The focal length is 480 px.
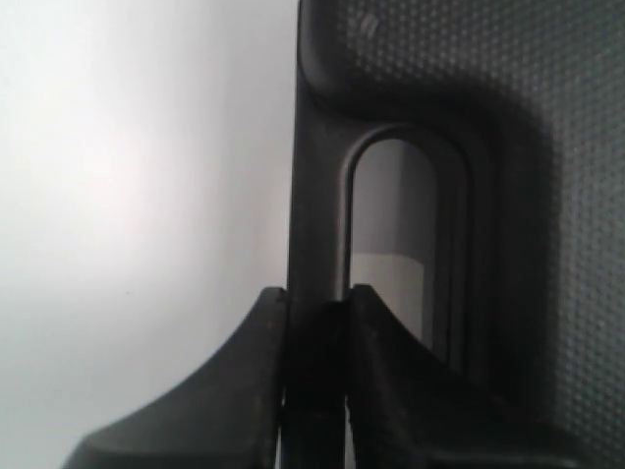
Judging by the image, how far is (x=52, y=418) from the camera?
0.163 metres

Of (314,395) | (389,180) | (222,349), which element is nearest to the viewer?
(222,349)

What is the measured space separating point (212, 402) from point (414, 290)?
100 mm

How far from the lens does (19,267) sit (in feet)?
0.533

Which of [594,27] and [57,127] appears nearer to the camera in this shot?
[594,27]

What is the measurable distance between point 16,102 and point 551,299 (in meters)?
0.169

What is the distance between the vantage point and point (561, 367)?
92mm

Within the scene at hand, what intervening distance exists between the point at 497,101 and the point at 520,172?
1.4 cm

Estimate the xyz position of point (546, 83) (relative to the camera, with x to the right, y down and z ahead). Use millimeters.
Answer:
(43, -28, 88)

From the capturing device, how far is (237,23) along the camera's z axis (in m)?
0.159

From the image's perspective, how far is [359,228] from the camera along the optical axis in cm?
15.5

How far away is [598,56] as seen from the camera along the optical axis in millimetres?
88

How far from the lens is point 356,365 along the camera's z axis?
95 mm

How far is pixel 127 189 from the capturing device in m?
0.161

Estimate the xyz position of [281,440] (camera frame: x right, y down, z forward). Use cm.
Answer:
(-0.7, 4.4, 10.7)

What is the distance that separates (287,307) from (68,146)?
0.342 ft

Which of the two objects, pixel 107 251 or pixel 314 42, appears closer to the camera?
pixel 314 42

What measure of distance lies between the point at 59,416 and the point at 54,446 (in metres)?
0.010

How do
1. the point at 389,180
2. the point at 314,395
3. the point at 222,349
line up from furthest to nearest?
the point at 389,180
the point at 314,395
the point at 222,349

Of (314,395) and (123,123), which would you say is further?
(123,123)

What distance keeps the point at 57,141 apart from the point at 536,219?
147mm

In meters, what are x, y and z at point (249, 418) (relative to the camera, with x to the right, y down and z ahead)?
(-0.008, 0.023, 0.063)

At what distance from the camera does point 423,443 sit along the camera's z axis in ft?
0.182
